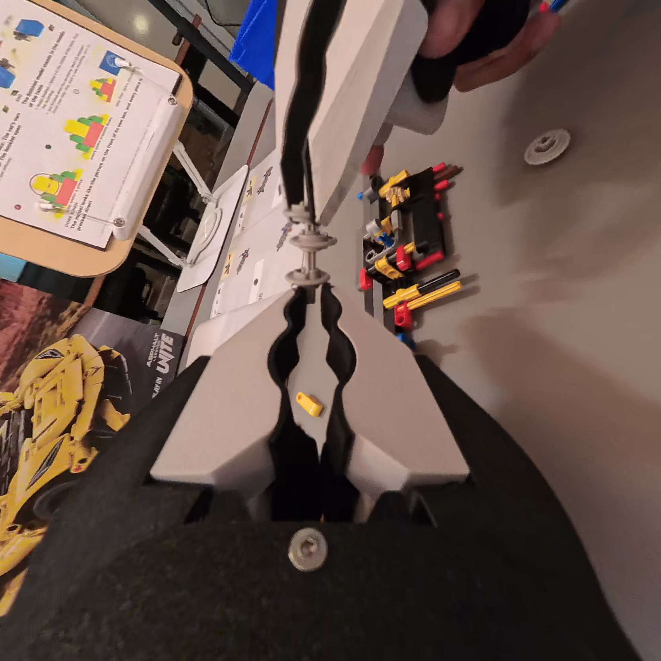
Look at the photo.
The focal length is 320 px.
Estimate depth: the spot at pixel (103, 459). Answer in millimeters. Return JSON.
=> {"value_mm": 64}
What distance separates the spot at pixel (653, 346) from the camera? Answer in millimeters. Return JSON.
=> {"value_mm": 116}
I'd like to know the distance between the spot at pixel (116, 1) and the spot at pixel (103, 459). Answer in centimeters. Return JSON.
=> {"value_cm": 529.3}
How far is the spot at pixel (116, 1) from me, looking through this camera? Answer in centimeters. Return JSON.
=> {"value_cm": 326.3}
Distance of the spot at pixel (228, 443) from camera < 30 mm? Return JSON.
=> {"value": false}
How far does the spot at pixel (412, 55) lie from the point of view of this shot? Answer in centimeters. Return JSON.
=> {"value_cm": 9.4}
